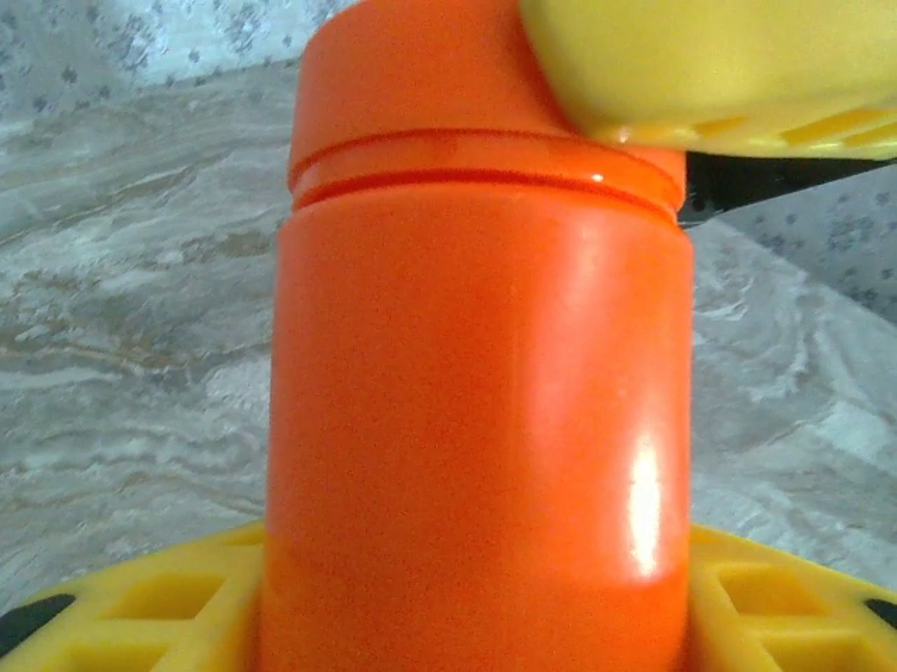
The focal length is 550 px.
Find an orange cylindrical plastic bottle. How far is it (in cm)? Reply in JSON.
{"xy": [478, 489], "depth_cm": 5.1}
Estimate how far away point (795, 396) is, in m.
0.447
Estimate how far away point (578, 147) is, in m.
0.053
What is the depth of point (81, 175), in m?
0.404
